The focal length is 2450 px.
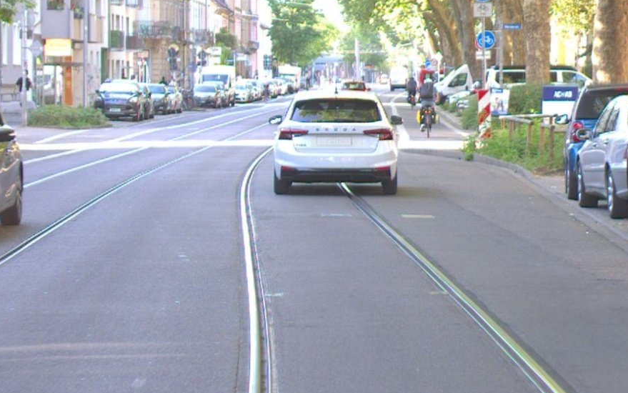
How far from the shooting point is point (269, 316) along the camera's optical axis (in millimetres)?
16398

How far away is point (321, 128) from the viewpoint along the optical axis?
108ft

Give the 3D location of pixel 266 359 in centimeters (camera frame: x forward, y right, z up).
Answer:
(1390, -27, -92)

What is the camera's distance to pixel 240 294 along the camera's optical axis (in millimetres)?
17911

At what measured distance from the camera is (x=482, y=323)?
15893 mm

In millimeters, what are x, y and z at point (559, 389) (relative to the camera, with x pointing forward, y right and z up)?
(12574, 1263, -985)

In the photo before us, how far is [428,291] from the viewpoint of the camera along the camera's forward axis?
1813 cm

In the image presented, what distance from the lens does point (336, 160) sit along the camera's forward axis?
107 ft

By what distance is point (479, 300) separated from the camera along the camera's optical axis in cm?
1773

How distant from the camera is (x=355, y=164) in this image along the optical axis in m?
32.6

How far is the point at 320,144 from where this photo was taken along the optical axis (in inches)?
1293
